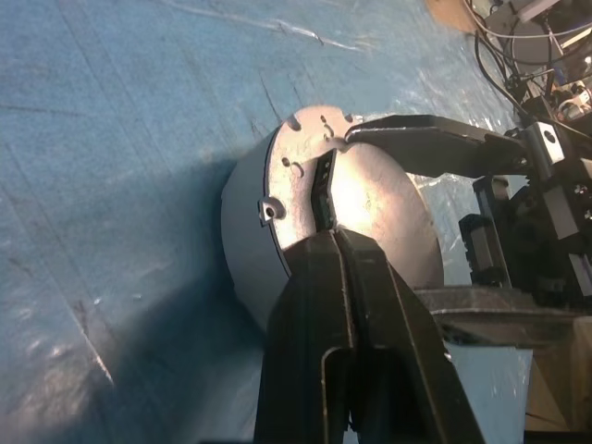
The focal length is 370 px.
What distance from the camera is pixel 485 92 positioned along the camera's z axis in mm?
572

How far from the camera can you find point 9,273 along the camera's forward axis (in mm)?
83

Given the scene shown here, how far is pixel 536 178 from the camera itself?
0.487 ft

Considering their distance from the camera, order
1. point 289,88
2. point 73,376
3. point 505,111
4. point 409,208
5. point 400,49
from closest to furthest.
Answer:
point 73,376 < point 409,208 < point 289,88 < point 400,49 < point 505,111

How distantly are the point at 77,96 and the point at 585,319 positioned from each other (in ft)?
0.567

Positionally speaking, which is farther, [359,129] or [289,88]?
[289,88]

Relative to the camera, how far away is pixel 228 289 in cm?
12.2

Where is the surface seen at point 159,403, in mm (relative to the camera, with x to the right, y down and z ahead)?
(-36, 48, 94)

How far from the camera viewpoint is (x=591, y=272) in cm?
12.8

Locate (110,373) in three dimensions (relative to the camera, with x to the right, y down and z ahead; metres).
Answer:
(-0.046, 0.038, 0.089)

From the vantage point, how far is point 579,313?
4.63 inches

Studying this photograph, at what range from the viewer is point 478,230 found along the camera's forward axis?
15.5 centimetres

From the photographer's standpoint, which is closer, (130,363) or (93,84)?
(130,363)

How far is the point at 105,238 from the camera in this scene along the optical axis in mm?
101

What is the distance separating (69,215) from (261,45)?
0.136m

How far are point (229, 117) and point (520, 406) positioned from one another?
0.940 ft

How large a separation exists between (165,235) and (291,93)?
0.370 ft

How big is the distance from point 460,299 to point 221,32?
0.501 feet

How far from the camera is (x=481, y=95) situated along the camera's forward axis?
546 mm

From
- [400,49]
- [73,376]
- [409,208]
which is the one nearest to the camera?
[73,376]

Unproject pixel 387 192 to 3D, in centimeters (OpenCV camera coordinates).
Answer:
(3.3, -1.1, 13.2)

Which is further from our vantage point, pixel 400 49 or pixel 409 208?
pixel 400 49

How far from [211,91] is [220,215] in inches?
2.21
